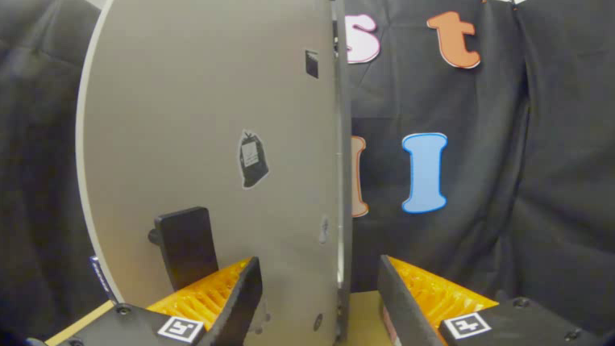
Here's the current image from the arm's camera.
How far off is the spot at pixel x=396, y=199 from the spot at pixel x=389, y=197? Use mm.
Roughly 28 millimeters.

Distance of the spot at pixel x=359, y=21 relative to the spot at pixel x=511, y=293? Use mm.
My estimate is 1379 millimeters.

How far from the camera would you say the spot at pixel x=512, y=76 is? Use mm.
The depth is 652 millimeters.

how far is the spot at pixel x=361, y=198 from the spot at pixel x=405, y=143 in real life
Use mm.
approx 264 millimeters

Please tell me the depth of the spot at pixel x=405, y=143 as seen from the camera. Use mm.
820 millimeters or so.

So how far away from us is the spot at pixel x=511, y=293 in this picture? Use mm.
It's 740 millimeters away.

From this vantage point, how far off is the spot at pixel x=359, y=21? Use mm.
The depth is 769 millimeters.

